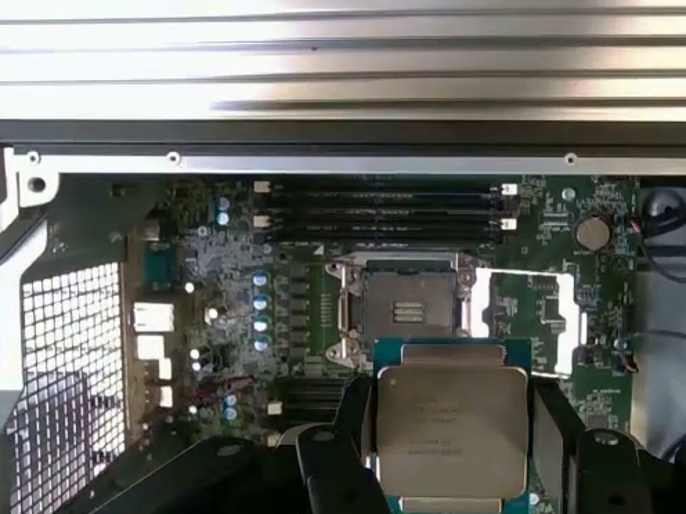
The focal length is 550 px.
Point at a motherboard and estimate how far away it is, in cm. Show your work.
Location: (295, 271)
Opposite edges: (180, 310), (632, 310)
Size in pixels = 632 - 180 = 452 px
True size ≈ 28.4 cm
Depth = focal length · true size / size in pixels = 550 · 28.4 / 452 = 34.6 cm
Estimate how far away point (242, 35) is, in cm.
18.2
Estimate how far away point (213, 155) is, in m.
0.189
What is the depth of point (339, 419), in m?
0.130
